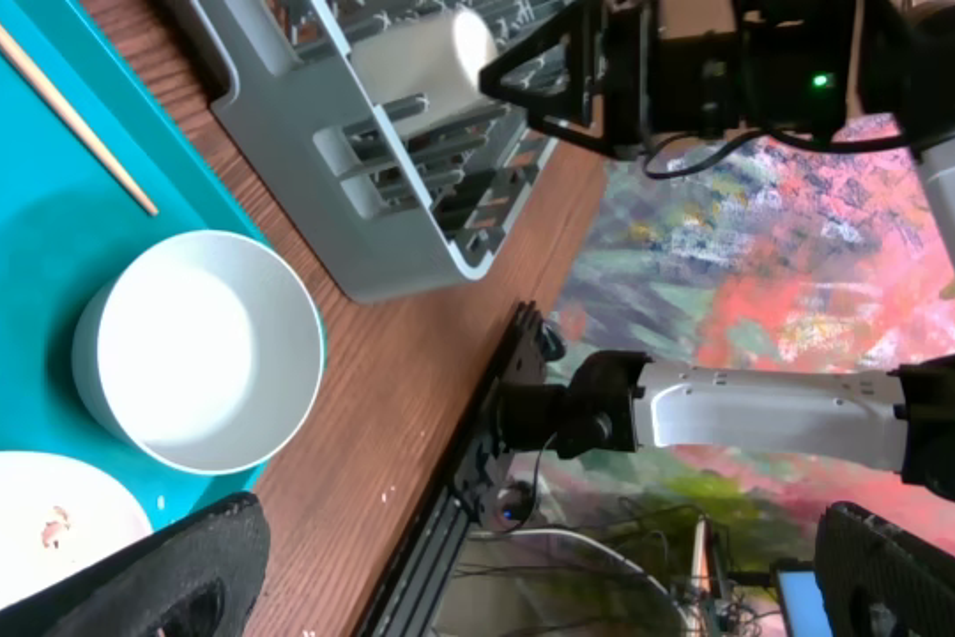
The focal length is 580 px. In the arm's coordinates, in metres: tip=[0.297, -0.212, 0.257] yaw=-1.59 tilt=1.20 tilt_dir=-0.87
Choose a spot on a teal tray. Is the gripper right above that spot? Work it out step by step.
Teal tray: at (66, 229)
Spot straight below the gripper: left of the image
Offset right in the image ~ 0.031 m
Offset up in the image ~ 0.108 m
Image right, in the arm's axes = (cos(yaw), sin(yaw)) = (cos(-1.59), sin(-1.59)) = (-0.019, -1.000)
Image up, in the arm's axes = (-sin(yaw), cos(yaw)) = (1.000, -0.019)
Move = offset right * image right + offset up * image up = 0.031 * (-0.019, -1.000) + 0.108 * (1.000, -0.019) = (0.107, -0.033) m
Goal = tip + move = (0.297, -0.212) + (0.107, -0.033) = (0.404, -0.245) m
Length of the move = sqrt(0.107**2 + (-0.033)**2) = 0.112 m
Lined up (within 0.02 m)? 0.112 >= 0.02, so no
